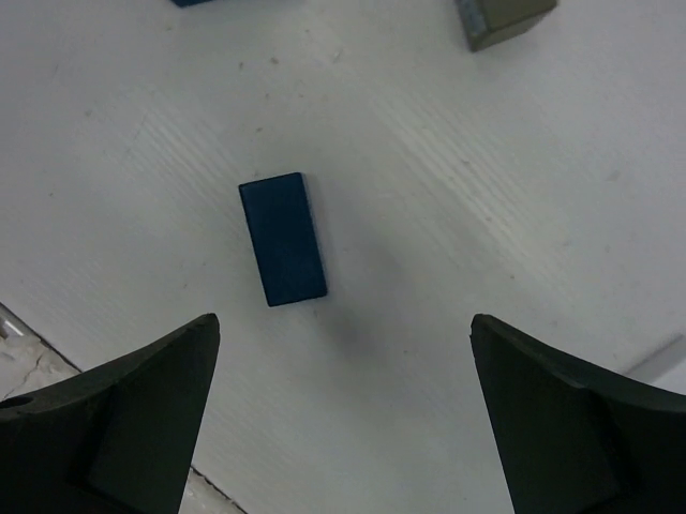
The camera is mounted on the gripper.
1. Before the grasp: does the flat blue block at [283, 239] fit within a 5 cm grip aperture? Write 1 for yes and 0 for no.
1
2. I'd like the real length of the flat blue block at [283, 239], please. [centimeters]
5.9 cm
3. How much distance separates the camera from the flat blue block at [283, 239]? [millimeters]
196 mm
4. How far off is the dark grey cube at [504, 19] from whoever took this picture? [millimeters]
162 mm
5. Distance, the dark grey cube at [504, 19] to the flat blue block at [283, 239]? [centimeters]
12.8 cm
